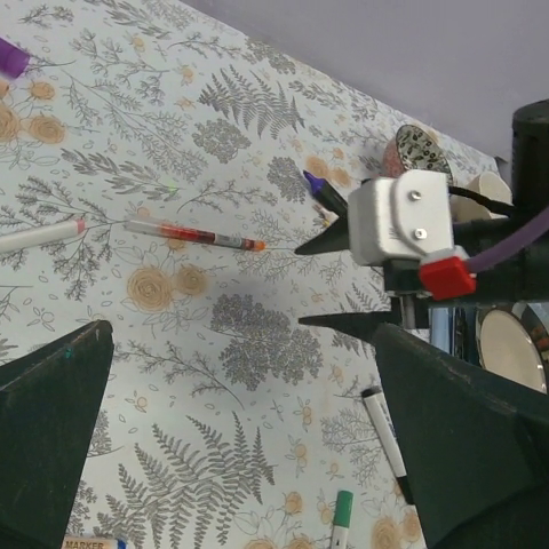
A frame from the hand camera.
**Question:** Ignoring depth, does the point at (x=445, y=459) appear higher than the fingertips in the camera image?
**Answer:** No.

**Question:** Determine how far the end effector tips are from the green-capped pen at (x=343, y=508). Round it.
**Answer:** 33 centimetres from the fingertips.

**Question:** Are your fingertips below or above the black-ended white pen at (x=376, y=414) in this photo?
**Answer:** The fingertips appear above the black-ended white pen at (x=376, y=414) in the photo.

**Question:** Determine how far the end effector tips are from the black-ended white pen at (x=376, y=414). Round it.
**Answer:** 36 centimetres from the fingertips.

